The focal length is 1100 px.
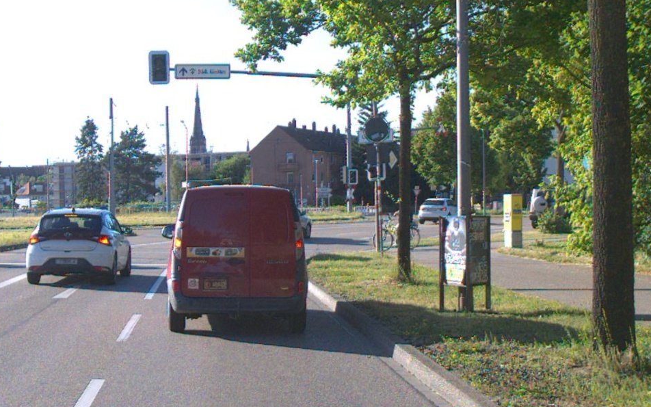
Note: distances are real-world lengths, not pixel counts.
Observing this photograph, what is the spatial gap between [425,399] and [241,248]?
429 cm

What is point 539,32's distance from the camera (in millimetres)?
17938

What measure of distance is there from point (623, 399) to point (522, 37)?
1147 centimetres

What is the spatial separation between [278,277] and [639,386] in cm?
532

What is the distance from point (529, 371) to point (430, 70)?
12983 millimetres

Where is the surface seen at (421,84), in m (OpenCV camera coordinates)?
(1.83, -2.18, 21.53)

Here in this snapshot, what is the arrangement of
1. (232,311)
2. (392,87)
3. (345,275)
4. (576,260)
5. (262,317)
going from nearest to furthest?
(232,311), (262,317), (392,87), (345,275), (576,260)

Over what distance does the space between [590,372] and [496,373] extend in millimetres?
774

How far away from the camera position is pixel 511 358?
1034cm

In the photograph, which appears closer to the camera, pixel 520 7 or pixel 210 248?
pixel 210 248

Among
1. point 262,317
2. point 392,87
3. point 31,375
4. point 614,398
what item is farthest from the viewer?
point 392,87

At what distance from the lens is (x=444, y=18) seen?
20697 mm

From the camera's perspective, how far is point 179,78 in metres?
34.7

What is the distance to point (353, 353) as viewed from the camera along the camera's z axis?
1207 cm

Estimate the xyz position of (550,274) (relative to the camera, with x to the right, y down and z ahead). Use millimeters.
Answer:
(4180, 1268, 21038)

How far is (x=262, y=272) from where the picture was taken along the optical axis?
1304 cm

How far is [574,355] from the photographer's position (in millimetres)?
9741

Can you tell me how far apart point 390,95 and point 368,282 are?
3241 mm

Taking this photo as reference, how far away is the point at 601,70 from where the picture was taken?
963 cm

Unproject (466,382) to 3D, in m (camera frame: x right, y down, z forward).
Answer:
(1.16, 1.41, 9.28)

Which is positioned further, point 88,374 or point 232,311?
point 232,311

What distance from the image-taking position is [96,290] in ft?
65.5
